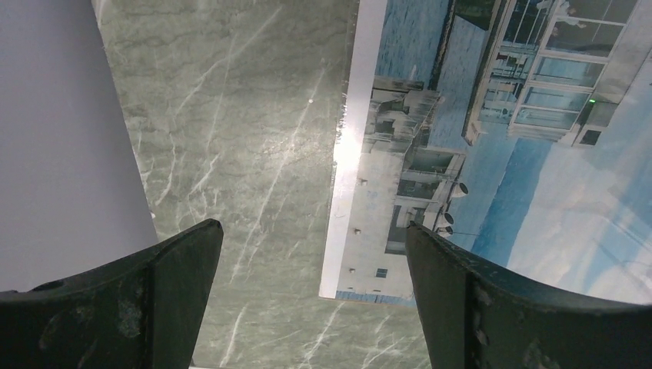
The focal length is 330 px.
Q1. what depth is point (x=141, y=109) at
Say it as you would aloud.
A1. two hundred fourteen millimetres

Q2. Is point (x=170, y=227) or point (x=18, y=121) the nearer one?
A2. point (x=18, y=121)

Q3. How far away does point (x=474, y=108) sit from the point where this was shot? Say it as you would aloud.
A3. one hundred ninety-six millimetres

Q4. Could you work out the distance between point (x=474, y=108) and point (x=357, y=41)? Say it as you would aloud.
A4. eighty millimetres

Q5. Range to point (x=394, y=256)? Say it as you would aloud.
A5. two hundred fifty-seven millimetres

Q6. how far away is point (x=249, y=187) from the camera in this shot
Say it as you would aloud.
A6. two hundred thirty-nine millimetres

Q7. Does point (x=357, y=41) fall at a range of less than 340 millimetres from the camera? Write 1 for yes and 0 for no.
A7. 1

